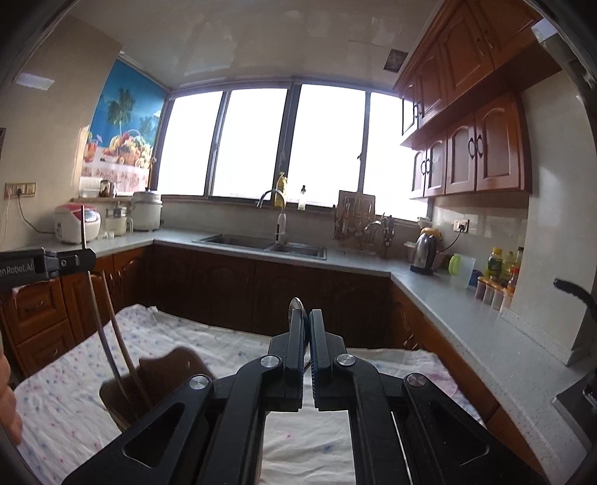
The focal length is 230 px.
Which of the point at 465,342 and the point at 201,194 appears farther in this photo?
the point at 201,194

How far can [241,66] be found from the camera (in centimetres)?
145.1

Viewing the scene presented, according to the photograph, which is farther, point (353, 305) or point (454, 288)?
point (353, 305)

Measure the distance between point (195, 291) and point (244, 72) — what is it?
1.927m

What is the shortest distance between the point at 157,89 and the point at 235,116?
0.949 meters

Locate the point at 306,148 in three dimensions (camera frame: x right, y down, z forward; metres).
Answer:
(0.031, -0.901, 1.780)

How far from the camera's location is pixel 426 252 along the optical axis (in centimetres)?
114.9

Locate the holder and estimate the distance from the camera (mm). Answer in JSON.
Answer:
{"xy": [168, 369], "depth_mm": 164}

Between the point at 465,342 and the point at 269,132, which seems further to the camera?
the point at 269,132

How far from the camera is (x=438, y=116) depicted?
2.998 ft

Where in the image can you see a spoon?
(297,303)

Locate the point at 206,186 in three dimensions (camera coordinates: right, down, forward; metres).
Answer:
(-0.876, -0.627, 1.880)

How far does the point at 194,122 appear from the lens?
1793 mm

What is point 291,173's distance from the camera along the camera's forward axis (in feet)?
5.961

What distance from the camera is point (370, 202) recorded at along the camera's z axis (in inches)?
59.21

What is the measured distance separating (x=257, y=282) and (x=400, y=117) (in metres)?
1.671

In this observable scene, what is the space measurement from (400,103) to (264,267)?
1.721m

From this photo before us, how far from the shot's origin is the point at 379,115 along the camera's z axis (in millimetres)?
1665

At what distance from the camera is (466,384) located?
0.373m
